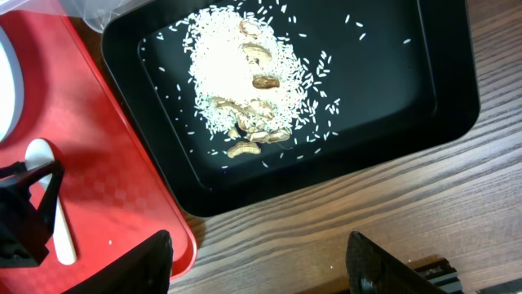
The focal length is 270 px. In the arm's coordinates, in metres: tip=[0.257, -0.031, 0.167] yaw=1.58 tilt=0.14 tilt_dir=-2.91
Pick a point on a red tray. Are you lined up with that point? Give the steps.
Red tray: pixel (120, 207)
Where the gripper would land: (265, 132)
Gap right in the picture ≈ -0.163 m
Gap up in the picture ≈ -0.092 m
Picture right, in the arm's axes = (cos(yaw), sin(yaw)) = (cos(1.58), sin(1.58)) = (-0.009, 1.000)
Picture up, in the arm's axes = (-sin(yaw), cos(yaw)) = (-1.000, -0.009)
Move = gap right × picture right + gap up × picture up = -0.163 × (-0.009, 1.000) + (-0.092) × (-1.000, -0.009) = (0.093, -0.162) m
Goal = tip + move = (0.257, -0.031) + (0.093, -0.162) = (0.350, -0.193) m
Distance to move = √(0.093² + (-0.162)²) = 0.187 m
Lined up (within 0.02 m)? 0.187 ≥ 0.02, so no
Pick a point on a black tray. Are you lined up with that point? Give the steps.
Black tray: pixel (404, 85)
Where the gripper would land: (265, 132)
Gap right in the picture ≈ 0.126 m
Gap up in the picture ≈ 0.047 m
Picture right, in the arm's axes = (cos(yaw), sin(yaw)) = (cos(1.58), sin(1.58)) = (-0.009, 1.000)
Picture up, in the arm's axes = (-sin(yaw), cos(yaw)) = (-1.000, -0.009)
Move = gap right × picture right + gap up × picture up = 0.126 × (-0.009, 1.000) + 0.047 × (-1.000, -0.009) = (-0.048, 0.126) m
Goal = tip + move = (0.257, -0.031) + (-0.048, 0.126) = (0.209, 0.095) m
Distance to move = √((-0.048)² + 0.126²) = 0.135 m
Lined up (within 0.02 m)? 0.135 ≥ 0.02, so no
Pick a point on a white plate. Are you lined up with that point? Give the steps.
White plate: pixel (11, 81)
Where the gripper would land: (265, 132)
Gap right in the picture ≈ -0.233 m
Gap up in the picture ≈ 0.047 m
Picture right, in the arm's axes = (cos(yaw), sin(yaw)) = (cos(1.58), sin(1.58)) = (-0.009, 1.000)
Picture up, in the arm's axes = (-sin(yaw), cos(yaw)) = (-1.000, -0.009)
Move = gap right × picture right + gap up × picture up = -0.233 × (-0.009, 1.000) + 0.047 × (-1.000, -0.009) = (-0.045, -0.233) m
Goal = tip + move = (0.257, -0.031) + (-0.045, -0.233) = (0.212, -0.264) m
Distance to move = √((-0.045)² + (-0.233)²) = 0.237 m
Lined up (within 0.02 m)? 0.237 ≥ 0.02, so no
